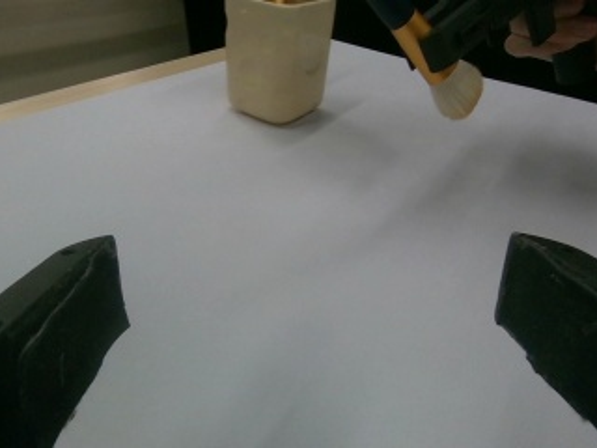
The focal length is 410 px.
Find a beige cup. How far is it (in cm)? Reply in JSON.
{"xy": [278, 36], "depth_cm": 34.3}
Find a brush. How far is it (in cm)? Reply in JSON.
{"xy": [456, 83], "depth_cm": 24.3}
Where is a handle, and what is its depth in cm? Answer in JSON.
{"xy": [575, 60], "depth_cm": 28.0}
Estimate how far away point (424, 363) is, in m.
0.200
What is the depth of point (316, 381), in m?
0.190
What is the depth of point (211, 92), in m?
0.462
